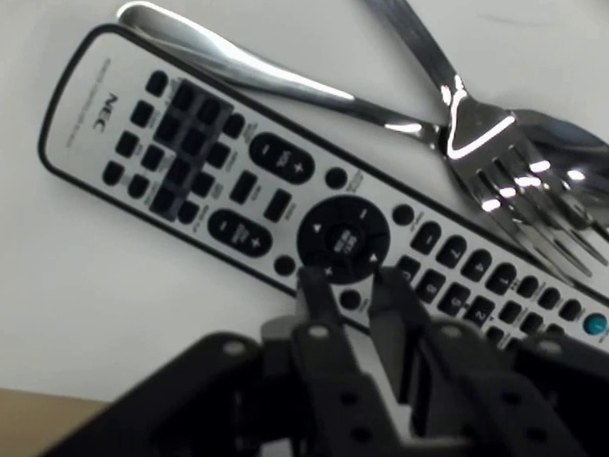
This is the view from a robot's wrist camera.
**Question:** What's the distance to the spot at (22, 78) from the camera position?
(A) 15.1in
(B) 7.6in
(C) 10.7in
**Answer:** B

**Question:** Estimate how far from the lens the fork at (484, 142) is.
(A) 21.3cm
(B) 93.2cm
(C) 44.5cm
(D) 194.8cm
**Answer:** A

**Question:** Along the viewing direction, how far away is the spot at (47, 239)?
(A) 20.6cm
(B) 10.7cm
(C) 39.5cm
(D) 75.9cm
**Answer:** A

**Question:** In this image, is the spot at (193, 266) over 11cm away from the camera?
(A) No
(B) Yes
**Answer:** B

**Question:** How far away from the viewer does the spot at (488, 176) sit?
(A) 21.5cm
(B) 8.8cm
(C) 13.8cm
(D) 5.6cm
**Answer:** A

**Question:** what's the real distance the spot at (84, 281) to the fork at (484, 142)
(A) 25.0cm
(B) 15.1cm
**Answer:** B

